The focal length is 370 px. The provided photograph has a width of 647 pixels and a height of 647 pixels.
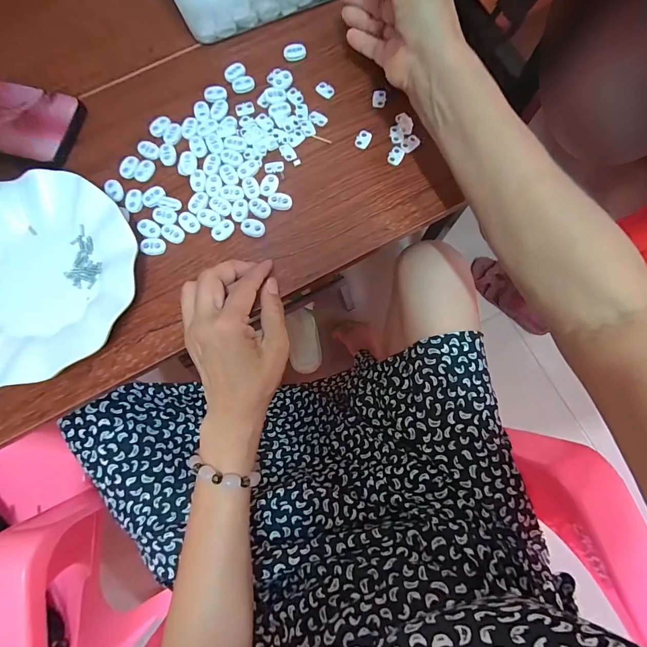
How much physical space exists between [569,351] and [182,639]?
36.1 cm

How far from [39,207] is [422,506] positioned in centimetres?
47.0

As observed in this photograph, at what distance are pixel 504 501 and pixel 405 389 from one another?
0.491 ft

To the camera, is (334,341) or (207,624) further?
(334,341)

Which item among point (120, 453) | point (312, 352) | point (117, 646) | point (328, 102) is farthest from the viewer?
point (312, 352)

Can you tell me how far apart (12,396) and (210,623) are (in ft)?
0.808

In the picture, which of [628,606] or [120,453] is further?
[120,453]

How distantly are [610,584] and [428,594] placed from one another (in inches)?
7.00

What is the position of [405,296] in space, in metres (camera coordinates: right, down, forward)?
(0.101, -0.034, 0.449)

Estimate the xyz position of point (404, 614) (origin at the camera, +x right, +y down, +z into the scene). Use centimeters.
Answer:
(6.5, 23.4, 29.5)

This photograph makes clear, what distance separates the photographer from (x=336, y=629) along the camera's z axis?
0.305 metres

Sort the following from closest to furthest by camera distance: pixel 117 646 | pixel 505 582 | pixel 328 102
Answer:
pixel 505 582 → pixel 328 102 → pixel 117 646

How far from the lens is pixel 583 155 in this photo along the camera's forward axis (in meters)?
1.064

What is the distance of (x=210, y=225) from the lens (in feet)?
1.127

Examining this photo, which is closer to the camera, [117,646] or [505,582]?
[505,582]

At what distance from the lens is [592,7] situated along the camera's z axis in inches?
35.25

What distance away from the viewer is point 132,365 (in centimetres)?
33.0

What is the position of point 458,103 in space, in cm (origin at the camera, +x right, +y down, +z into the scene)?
(9.9, -16.2, 27.0)

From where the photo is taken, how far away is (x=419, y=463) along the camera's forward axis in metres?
0.414

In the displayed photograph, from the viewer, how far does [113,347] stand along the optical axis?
0.326m

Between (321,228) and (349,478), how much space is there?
290 millimetres

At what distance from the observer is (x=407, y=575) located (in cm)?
32.5

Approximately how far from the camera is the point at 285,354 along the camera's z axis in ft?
1.011
